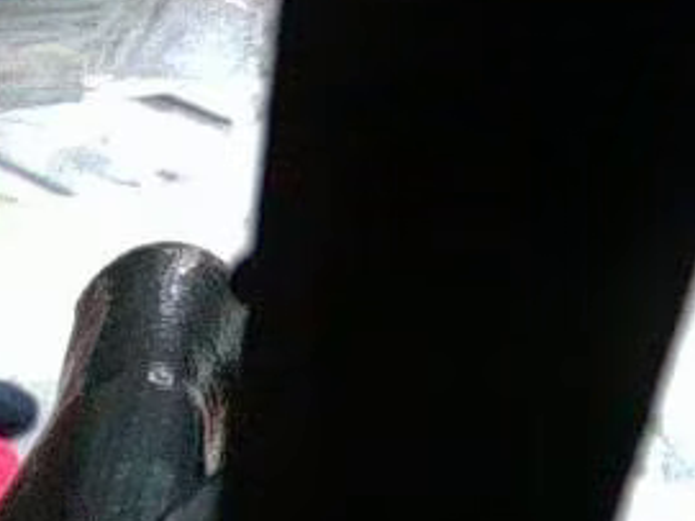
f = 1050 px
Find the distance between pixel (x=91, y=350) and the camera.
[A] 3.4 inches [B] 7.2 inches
[A] 3.4 inches
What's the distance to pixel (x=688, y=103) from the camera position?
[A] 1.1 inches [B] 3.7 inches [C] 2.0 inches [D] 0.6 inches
[C] 2.0 inches
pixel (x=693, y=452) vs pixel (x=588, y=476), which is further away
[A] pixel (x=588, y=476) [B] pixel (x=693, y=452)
[B] pixel (x=693, y=452)
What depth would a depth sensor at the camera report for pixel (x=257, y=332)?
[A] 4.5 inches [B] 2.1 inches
[B] 2.1 inches
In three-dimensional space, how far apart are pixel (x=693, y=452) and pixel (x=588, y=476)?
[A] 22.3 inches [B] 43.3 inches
[B] 43.3 inches
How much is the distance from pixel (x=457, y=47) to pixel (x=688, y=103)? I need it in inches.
0.4 inches
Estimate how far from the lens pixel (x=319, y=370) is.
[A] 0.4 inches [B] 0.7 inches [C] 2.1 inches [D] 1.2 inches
[C] 2.1 inches
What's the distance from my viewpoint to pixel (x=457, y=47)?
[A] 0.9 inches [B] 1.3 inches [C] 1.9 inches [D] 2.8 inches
[C] 1.9 inches
